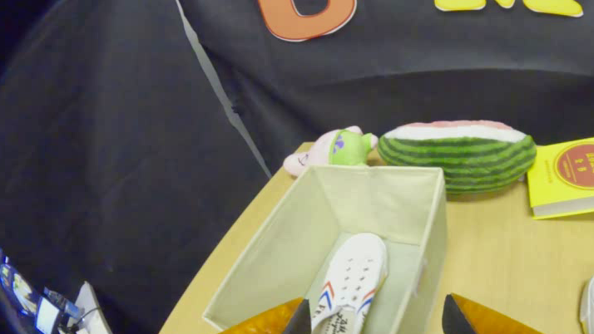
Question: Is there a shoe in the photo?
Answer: Yes, a white one.

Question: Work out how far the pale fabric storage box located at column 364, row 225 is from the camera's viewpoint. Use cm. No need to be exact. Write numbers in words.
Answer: Thirty-eight centimetres.

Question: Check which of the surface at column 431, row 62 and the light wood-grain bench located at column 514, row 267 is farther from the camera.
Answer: The surface at column 431, row 62.

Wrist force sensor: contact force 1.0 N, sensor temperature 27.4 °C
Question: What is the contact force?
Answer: 1.0 N

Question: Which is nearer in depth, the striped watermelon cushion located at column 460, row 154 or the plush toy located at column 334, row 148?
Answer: The striped watermelon cushion.

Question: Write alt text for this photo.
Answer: A white shoe sits in a pale open box, with a pink and green toy, a watermelon-patterned object and a yellow book nearby.

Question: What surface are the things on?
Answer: They are on a light wood-coloured tabletop in front of a dark cloth backdrop.

